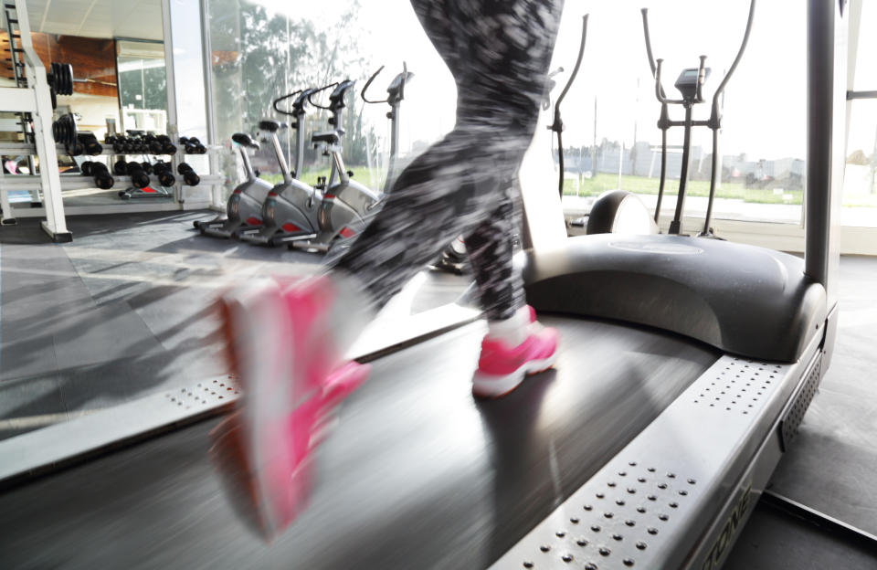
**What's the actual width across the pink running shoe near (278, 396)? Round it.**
4 inches or so.

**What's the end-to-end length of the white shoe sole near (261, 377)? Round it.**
About 11 inches.

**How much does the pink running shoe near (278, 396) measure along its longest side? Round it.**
Around 11 inches, longest side.

